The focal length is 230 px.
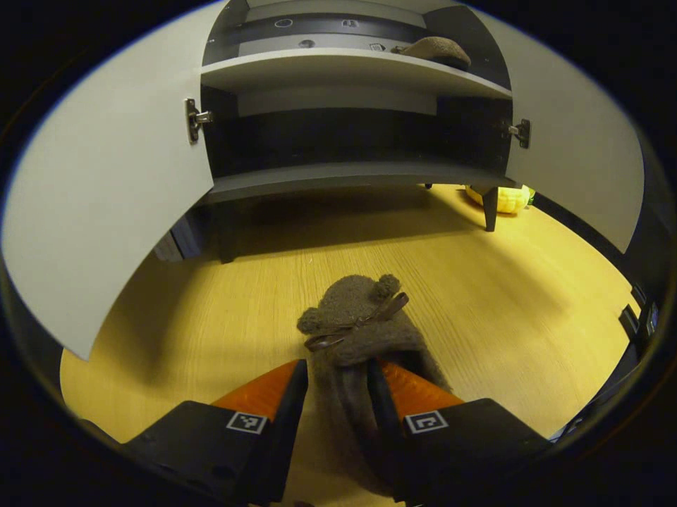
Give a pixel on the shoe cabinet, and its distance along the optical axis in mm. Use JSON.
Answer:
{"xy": [343, 172], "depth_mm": 258}

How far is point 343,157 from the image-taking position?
33.7 centimetres

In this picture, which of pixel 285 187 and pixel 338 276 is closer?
pixel 285 187

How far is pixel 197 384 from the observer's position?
0.494ft

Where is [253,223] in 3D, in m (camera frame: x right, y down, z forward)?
(-0.158, -0.064, 0.394)

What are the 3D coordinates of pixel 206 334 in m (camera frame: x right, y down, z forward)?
(-0.145, 0.101, 0.202)

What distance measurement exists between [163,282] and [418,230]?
422 mm

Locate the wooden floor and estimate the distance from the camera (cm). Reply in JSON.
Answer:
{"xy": [484, 296], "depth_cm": 23.4}

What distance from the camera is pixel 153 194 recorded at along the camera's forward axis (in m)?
0.120

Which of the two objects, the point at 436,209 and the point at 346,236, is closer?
the point at 346,236

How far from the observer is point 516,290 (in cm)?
23.6

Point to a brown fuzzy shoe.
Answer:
[357,310]

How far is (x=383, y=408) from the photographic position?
0.266 feet

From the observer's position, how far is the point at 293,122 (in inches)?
15.72

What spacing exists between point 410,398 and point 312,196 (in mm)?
464

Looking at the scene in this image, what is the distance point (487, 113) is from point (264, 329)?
51.8cm

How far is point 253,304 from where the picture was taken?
0.787 feet

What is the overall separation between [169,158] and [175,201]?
1.73 inches

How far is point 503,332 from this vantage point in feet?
0.618

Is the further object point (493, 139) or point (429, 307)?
point (493, 139)
